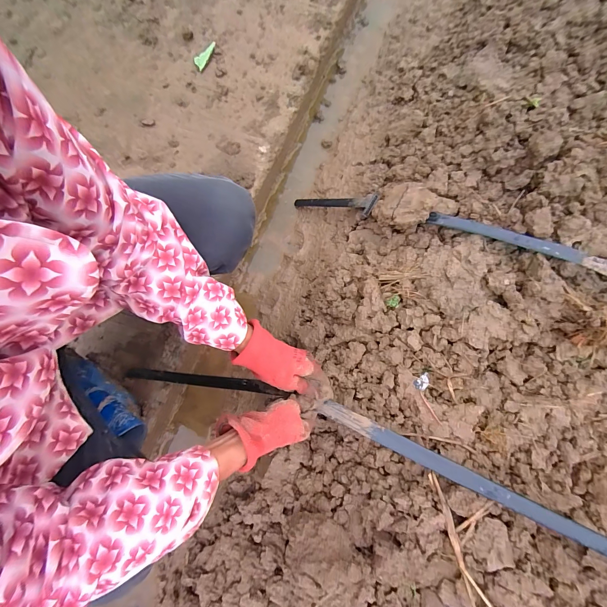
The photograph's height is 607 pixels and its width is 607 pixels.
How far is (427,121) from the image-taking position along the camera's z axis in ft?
2.138

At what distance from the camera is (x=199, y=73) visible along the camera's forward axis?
2.623 ft

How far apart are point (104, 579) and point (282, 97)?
0.928 metres

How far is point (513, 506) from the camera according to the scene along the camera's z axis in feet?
1.294

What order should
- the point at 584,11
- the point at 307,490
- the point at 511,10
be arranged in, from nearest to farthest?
the point at 307,490 < the point at 584,11 < the point at 511,10

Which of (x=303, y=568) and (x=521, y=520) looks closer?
(x=303, y=568)

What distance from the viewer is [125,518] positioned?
0.916 ft

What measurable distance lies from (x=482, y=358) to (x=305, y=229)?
0.475 metres

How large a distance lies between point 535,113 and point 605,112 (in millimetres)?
135

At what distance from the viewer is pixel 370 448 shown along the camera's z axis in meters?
0.480

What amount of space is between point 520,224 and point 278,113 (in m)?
0.608

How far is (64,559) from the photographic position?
0.239 m

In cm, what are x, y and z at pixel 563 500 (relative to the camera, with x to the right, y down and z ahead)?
(38.0, 28.8, 43.9)

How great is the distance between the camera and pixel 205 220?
0.353 metres

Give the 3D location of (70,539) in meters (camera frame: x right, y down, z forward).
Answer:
(-0.195, 0.198, 0.251)

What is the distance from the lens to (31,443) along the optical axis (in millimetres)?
312

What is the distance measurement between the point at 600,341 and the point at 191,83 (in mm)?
1041

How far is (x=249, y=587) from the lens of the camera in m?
0.463

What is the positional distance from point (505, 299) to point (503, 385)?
0.143 m

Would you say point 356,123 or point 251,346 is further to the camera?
point 356,123

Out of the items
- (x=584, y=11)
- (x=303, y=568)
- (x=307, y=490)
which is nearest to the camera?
(x=303, y=568)

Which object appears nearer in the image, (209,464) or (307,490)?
(209,464)

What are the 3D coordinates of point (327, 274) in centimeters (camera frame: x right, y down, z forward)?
(4.8, -5.8, 59.8)
